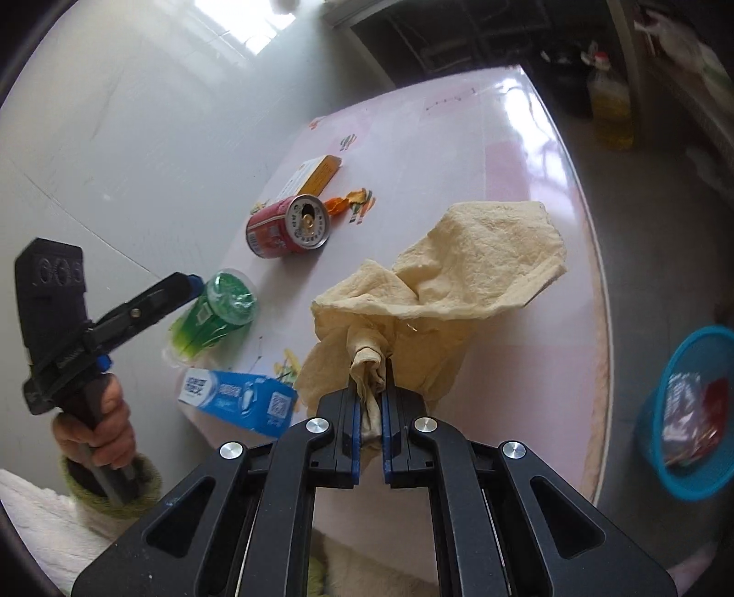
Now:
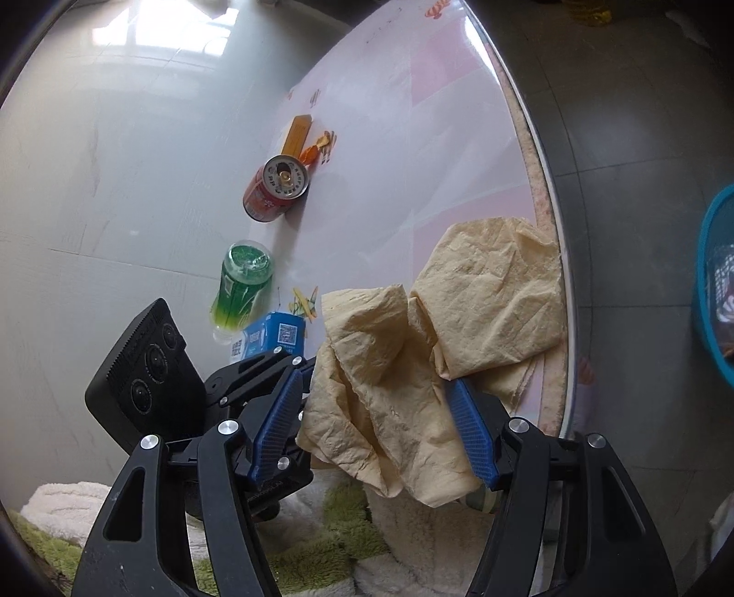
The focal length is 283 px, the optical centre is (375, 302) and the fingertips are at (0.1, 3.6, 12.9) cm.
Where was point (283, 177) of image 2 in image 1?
[306, 221]
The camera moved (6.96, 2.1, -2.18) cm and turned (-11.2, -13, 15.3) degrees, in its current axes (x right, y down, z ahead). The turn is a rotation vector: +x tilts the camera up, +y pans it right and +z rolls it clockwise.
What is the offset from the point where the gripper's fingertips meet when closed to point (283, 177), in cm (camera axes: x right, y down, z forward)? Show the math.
Match in image 1: (306, 221)
Lens distortion: too large to triangulate
Depth ≈ 29.2 cm
Right of the camera ≈ -10.7 cm
Down from the camera ≈ -14.5 cm
From the fingertips = (right, down, depth) − fingertips = (-10.7, -14.5, 29.2) − (0.1, 3.6, 12.9) = (-10.8, -18.1, 16.3) cm
Between the fingers? no
